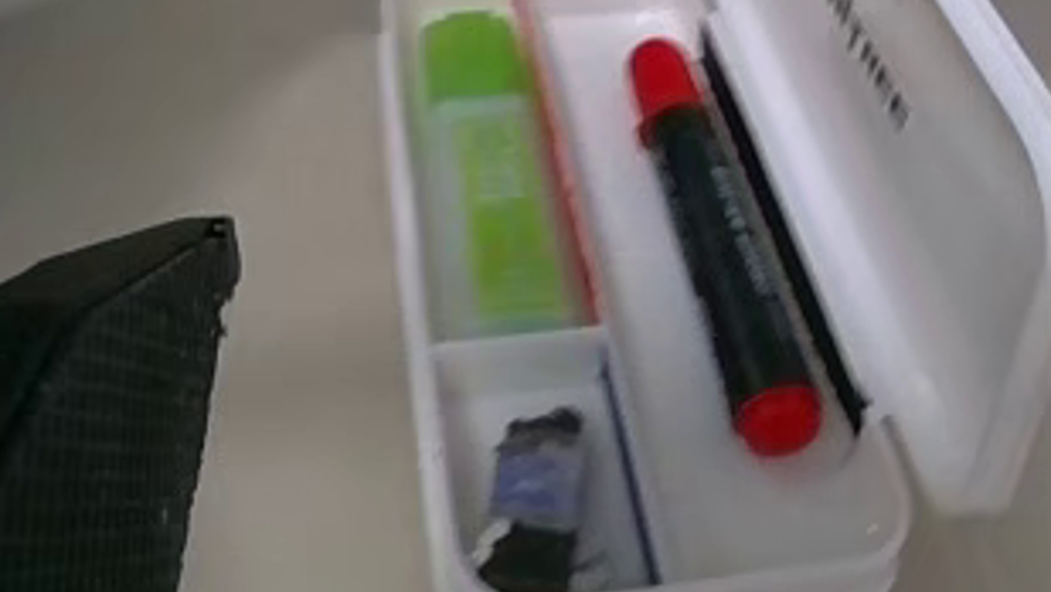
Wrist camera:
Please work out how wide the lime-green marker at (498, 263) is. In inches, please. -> roughly 1.1 inches
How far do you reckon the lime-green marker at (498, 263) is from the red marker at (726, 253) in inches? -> Around 1.9 inches, point to point.
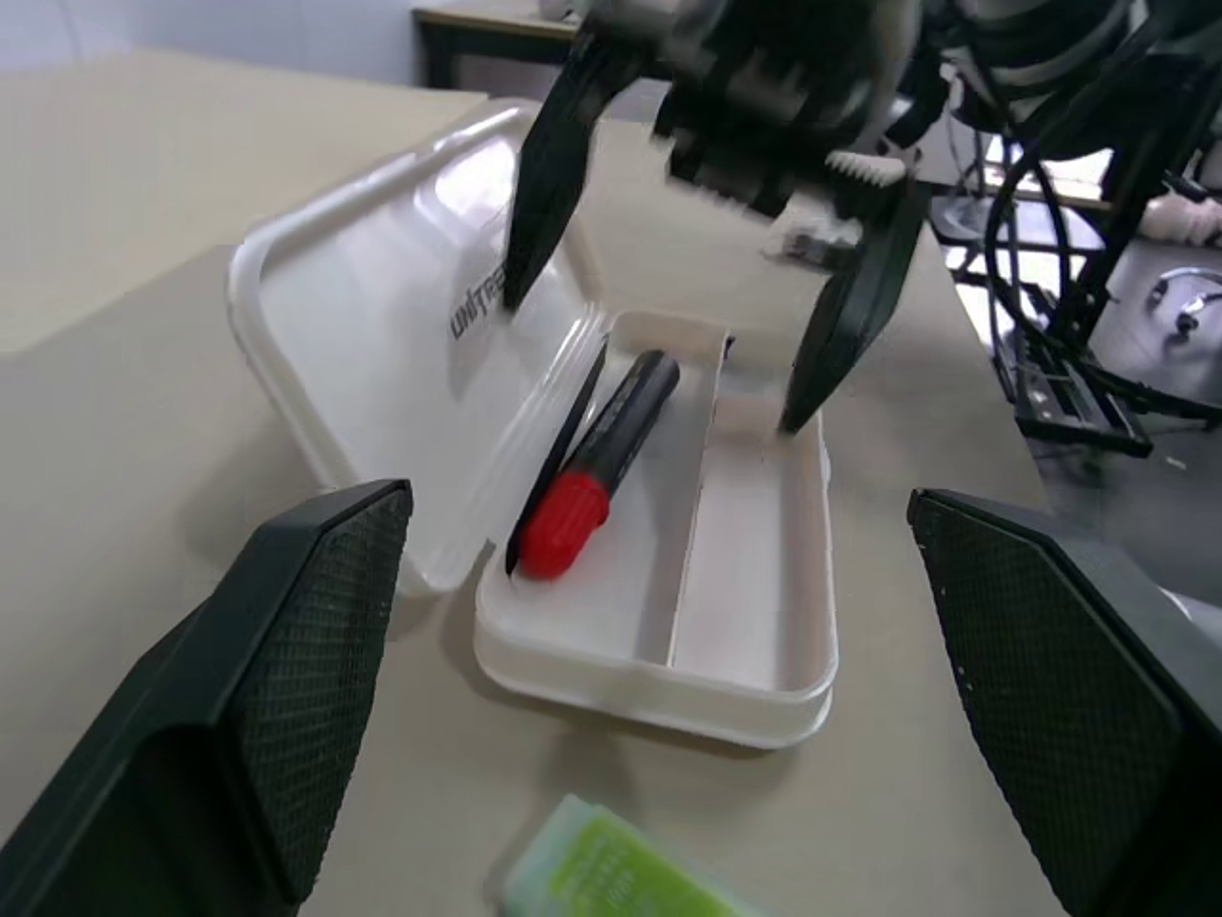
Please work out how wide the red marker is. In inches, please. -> roughly 0.7 inches
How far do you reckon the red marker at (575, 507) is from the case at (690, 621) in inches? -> Around 1.9 inches, point to point.
